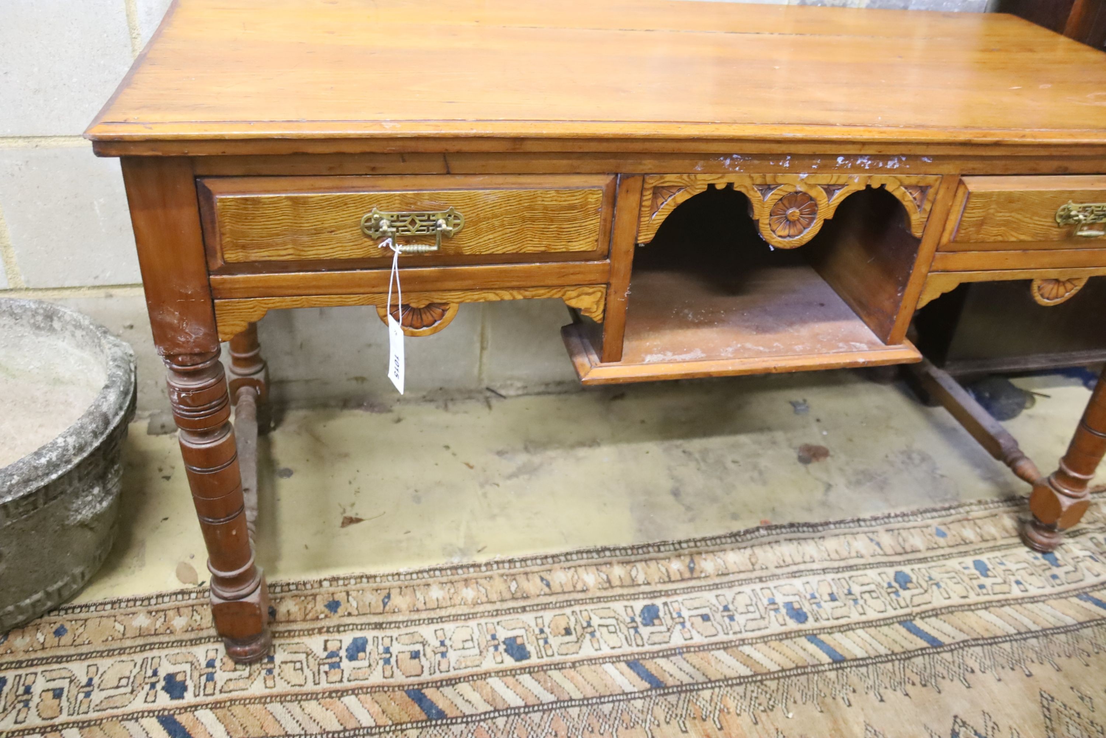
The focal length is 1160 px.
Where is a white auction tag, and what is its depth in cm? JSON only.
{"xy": [394, 322], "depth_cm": 126.3}
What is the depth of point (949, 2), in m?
1.784
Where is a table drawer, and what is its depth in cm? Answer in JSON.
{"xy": [347, 202], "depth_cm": 117.9}
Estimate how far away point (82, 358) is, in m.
1.620
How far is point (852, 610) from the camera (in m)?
1.621
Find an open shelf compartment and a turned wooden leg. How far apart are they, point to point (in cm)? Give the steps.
Open shelf compartment: pixel (752, 297), depth ≈ 153.9 cm
Turned wooden leg: pixel (219, 501), depth ≈ 134.5 cm
Gap in the image plane ≈ 69.9 cm
Depth gap = 153.9 − 134.5 = 19.4 cm
Straight-line distance = √(gap in the image plane² + depth gap²) = √(69.9² + 19.4²) = 72.5 cm
